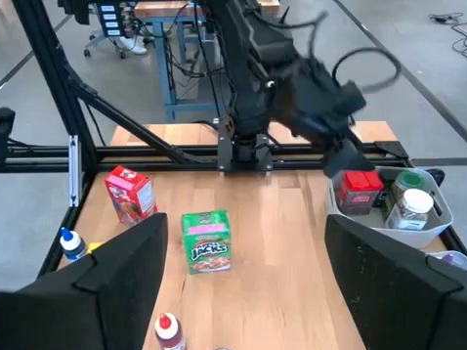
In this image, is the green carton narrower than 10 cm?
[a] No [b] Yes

b

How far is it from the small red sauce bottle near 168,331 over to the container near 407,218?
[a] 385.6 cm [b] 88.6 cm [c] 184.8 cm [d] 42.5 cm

d

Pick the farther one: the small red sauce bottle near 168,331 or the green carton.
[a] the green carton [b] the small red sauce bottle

a

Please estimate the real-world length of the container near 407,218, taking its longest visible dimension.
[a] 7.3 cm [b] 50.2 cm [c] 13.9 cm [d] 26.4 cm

a

